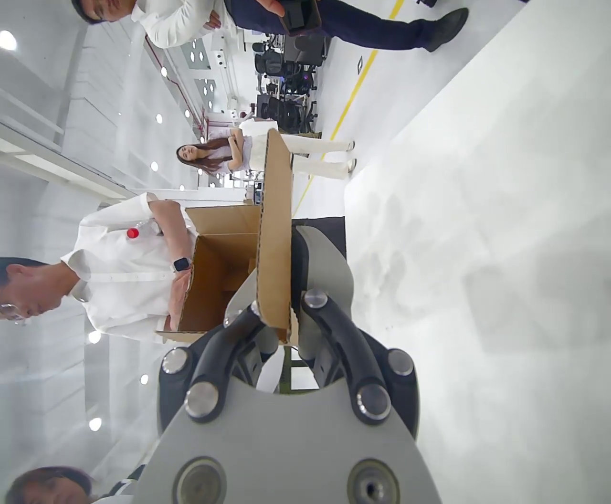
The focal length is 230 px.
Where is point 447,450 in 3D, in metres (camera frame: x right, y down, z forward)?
(0.203, 0.283, 0.276)

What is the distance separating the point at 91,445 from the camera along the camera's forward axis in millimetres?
3262

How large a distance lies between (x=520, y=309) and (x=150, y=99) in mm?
6870

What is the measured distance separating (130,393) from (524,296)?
5.834 metres

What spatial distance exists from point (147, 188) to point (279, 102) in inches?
135.69

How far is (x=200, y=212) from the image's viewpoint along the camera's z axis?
0.186 meters

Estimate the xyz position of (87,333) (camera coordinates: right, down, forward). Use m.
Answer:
(-3.586, 1.572, 3.659)

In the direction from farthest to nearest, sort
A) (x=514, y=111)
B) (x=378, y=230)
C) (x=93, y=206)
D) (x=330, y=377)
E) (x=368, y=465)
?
1. (x=93, y=206)
2. (x=378, y=230)
3. (x=514, y=111)
4. (x=330, y=377)
5. (x=368, y=465)

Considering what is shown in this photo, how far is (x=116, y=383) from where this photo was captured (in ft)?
12.611

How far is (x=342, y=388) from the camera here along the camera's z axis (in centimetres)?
6.1

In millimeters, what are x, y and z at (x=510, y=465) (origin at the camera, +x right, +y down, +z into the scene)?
(214, 224, 189)

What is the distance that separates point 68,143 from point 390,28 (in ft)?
15.936

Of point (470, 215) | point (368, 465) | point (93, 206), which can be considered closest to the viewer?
point (368, 465)

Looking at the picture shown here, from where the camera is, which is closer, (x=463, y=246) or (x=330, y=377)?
(x=330, y=377)

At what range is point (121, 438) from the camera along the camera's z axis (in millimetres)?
3779

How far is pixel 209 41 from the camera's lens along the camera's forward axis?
4902 millimetres

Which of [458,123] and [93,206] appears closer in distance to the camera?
[458,123]

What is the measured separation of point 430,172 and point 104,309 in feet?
3.119

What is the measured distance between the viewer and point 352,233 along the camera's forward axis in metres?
0.611

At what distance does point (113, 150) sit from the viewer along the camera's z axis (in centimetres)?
415.6

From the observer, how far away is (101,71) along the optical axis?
392.7cm

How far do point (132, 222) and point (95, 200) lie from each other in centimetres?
470.5

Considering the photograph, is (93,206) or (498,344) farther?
(93,206)
